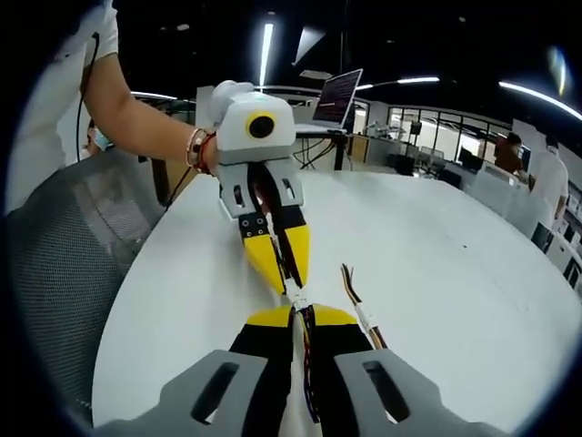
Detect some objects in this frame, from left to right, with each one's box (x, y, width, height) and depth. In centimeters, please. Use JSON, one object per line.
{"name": "laptop", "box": [296, 69, 67, 65], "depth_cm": 61.4}
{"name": "office chair", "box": [395, 156, 20, 20], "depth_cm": 427.6}
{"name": "office chair", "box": [406, 146, 13, 15], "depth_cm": 444.4}
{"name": "office chair", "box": [416, 147, 16, 22], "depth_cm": 433.7}
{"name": "office chair", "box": [437, 168, 25, 21], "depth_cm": 318.3}

